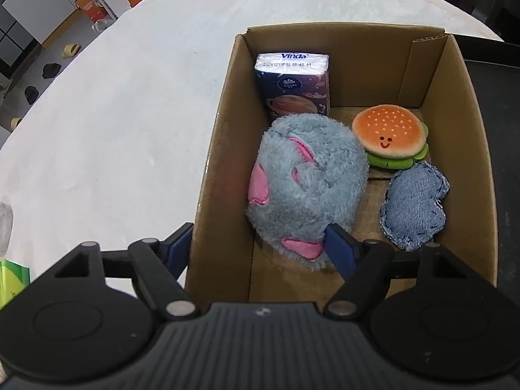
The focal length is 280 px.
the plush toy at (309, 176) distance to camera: 0.157 m
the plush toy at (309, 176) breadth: 0.069 m
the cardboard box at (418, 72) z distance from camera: 0.183 m
